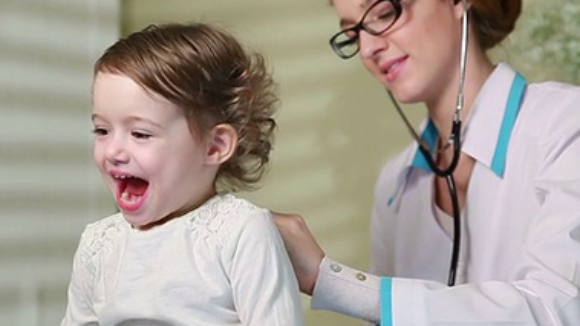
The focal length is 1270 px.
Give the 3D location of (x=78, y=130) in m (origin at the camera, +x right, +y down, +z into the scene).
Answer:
(-0.55, -0.08, 3.28)

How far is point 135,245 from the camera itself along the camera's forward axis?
1321 mm

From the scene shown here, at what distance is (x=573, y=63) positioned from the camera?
106 inches

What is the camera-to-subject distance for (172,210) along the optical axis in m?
1.33

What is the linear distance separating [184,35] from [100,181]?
207 centimetres

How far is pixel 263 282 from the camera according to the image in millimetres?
1253

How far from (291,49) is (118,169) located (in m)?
2.25

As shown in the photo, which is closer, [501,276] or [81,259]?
[81,259]

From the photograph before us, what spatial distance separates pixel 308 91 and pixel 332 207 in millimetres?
327

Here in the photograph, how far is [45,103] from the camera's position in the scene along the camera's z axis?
3169 millimetres

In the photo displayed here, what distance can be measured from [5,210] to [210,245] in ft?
6.05

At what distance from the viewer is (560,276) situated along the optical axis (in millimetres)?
1482

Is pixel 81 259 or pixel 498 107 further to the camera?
pixel 498 107

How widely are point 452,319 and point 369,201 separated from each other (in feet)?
6.38

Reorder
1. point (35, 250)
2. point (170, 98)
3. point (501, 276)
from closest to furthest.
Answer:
point (170, 98) < point (501, 276) < point (35, 250)

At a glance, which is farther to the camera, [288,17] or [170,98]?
[288,17]

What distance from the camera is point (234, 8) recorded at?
11.9ft

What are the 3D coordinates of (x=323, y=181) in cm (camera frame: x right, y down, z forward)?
(9, 5, 345)

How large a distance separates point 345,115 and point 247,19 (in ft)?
1.39

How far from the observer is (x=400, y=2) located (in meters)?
1.75

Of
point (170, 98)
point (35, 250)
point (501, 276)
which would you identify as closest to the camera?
point (170, 98)

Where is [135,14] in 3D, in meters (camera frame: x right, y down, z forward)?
(-0.47, -0.45, 3.83)

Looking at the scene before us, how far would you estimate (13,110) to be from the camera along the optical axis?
3.06 m
